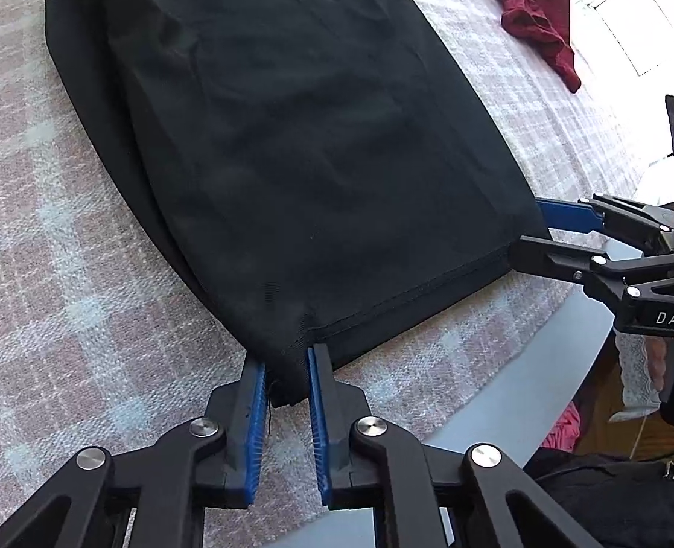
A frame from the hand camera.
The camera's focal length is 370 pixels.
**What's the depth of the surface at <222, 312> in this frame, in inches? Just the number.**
4.9

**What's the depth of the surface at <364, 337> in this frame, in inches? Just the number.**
6.0

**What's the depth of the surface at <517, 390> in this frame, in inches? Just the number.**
7.8

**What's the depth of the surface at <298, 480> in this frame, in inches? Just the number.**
5.1

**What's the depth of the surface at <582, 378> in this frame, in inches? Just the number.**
9.5

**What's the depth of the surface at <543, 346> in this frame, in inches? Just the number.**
8.5

